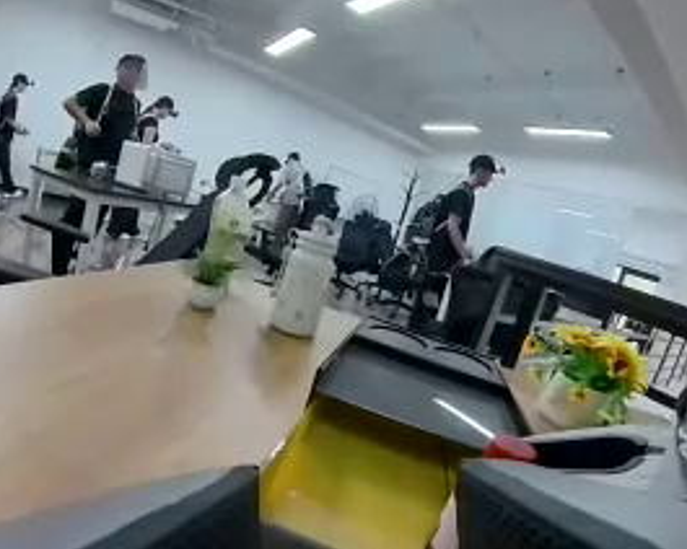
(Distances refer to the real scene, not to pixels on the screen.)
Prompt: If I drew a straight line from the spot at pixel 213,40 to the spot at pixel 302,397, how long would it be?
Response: 6.00 m

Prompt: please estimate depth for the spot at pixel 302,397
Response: 0.43 m

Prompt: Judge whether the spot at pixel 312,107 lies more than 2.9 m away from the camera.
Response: Yep

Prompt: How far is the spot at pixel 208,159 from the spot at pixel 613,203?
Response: 5.81 m

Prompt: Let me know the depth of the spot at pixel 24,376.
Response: 0.29 m

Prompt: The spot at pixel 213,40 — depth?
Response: 4.98 m

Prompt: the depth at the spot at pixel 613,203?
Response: 4.78 m

